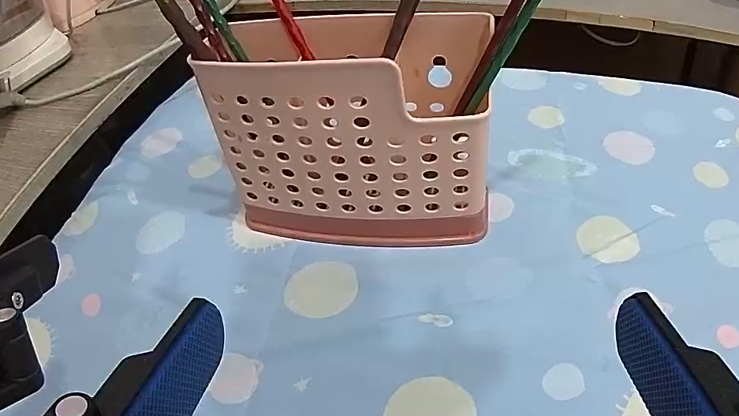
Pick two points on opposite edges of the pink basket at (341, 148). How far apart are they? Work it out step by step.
Actual span: about 15.9 cm
Edge pixels: (341, 15), (341, 243)
Span in the image = 243 - 15 = 228 px
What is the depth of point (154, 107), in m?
0.538
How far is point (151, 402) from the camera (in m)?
0.072
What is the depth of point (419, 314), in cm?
29.8
